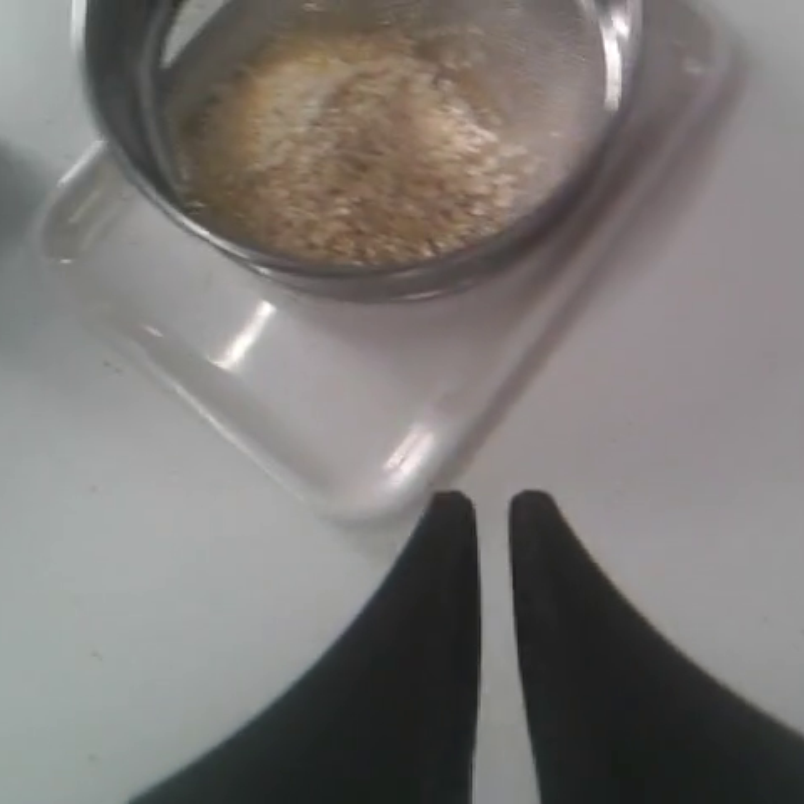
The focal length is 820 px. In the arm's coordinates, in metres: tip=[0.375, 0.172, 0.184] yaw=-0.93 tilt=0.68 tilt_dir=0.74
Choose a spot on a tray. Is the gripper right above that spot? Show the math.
Tray: pixel (355, 402)
Spot straight below the gripper: (502, 617)
Error right in the picture ~ -0.054 m
Error up in the picture ~ 0.076 m
Picture right, in the arm's axes = (cos(yaw), sin(yaw)) = (cos(-0.93), sin(-0.93)) = (0.598, -0.802)
Picture up, in the arm's axes = (-sin(yaw), cos(yaw)) = (0.802, 0.598)
Move = error right * picture right + error up * picture up = -0.054 * (0.598, -0.802) + 0.076 * (0.802, 0.598) = (0.029, 0.089) m
Goal = tip + move = (0.375, 0.172) + (0.029, 0.089) = (0.404, 0.261) m
Length of the move = sqrt(0.029**2 + 0.089**2) = 0.094 m
Lined up (within 0.02 m)? 0.094 >= 0.02, so no
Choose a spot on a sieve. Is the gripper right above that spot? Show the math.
Sieve: pixel (556, 59)
Spot straight below the gripper: (502, 617)
Error right in the picture ~ 0.024 m
Error up in the picture ~ 0.228 m
Picture right, in the arm's axes = (cos(yaw), sin(yaw)) = (cos(-0.93), sin(-0.93)) = (0.598, -0.802)
Picture up, in the arm's axes = (-sin(yaw), cos(yaw)) = (0.802, 0.598)
Move = error right * picture right + error up * picture up = 0.024 * (0.598, -0.802) + 0.228 * (0.802, 0.598) = (0.197, 0.117) m
Goal = tip + move = (0.375, 0.172) + (0.197, 0.117) = (0.572, 0.289) m
Length of the move = sqrt(0.197**2 + 0.117**2) = 0.229 m
Lined up (within 0.02 m)? 0.229 >= 0.02, so no
